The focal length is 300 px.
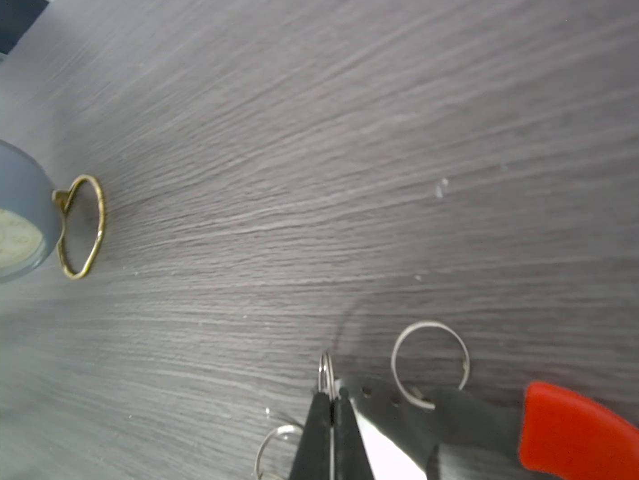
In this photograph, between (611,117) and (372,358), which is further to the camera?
(372,358)

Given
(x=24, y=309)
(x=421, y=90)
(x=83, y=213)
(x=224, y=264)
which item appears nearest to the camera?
(x=421, y=90)

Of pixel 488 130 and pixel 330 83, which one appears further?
pixel 330 83

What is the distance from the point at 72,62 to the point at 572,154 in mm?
342

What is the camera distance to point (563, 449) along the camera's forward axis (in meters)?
0.074

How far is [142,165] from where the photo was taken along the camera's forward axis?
0.642 feet

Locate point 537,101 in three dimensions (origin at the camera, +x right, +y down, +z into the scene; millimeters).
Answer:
(63, -37, 83)

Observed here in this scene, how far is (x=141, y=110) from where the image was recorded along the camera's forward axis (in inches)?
7.80

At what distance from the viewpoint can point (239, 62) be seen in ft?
0.496

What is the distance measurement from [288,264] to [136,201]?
0.416 feet

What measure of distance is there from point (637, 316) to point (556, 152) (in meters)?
0.044

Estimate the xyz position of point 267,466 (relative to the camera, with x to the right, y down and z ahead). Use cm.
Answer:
(-2.2, 9.2, 13.3)

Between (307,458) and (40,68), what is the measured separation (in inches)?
15.52

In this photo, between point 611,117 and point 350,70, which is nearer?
point 611,117

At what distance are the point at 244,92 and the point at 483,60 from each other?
0.105m

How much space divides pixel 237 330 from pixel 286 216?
2.22 inches

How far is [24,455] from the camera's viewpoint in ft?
0.948

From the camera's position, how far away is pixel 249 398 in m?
0.139

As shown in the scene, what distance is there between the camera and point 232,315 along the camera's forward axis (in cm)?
14.8

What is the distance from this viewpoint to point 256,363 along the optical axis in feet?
0.454

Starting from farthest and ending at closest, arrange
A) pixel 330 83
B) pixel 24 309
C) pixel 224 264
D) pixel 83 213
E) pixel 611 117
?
pixel 24 309
pixel 83 213
pixel 224 264
pixel 330 83
pixel 611 117

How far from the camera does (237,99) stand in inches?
5.93

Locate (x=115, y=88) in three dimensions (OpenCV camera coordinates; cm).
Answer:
(-13.9, -9.8, 21.8)
